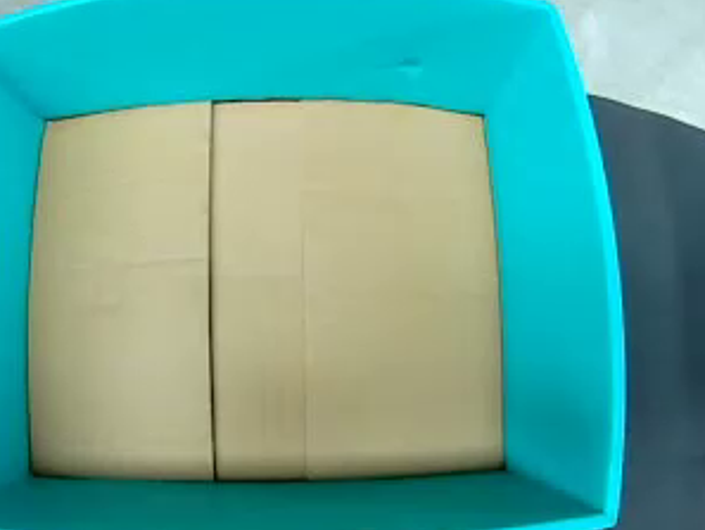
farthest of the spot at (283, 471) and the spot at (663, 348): the spot at (663, 348)
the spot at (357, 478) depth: 32.3 centimetres
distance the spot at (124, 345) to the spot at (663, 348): 43.9 centimetres
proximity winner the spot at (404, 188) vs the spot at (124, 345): the spot at (124, 345)
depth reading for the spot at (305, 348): 33.8 centimetres
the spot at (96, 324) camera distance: 32.2 centimetres
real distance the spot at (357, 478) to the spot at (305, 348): 9.8 centimetres
